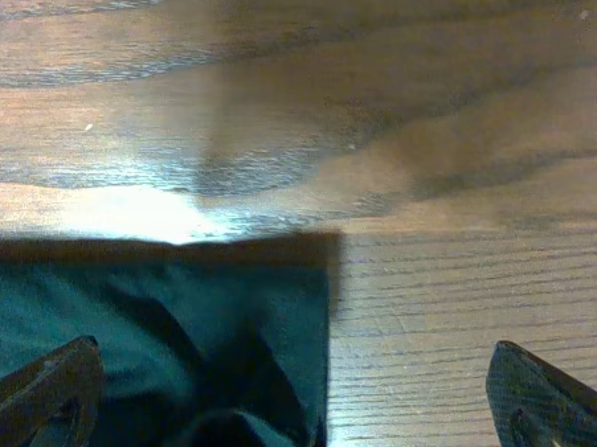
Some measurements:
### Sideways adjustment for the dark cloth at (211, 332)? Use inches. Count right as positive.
-1.1

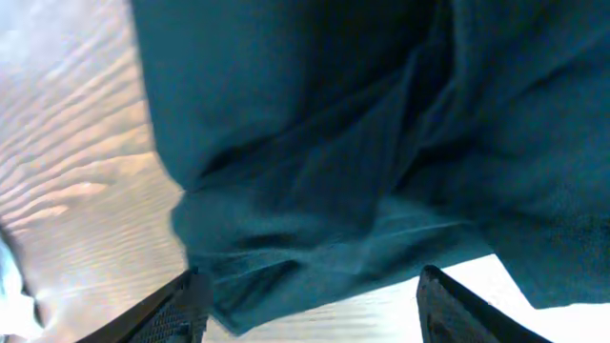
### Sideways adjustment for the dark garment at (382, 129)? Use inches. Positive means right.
1.2

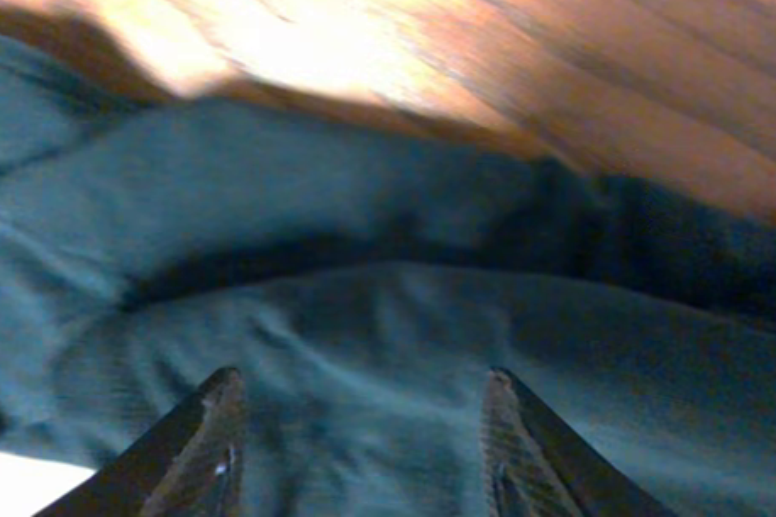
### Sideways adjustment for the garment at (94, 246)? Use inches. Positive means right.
-2.8

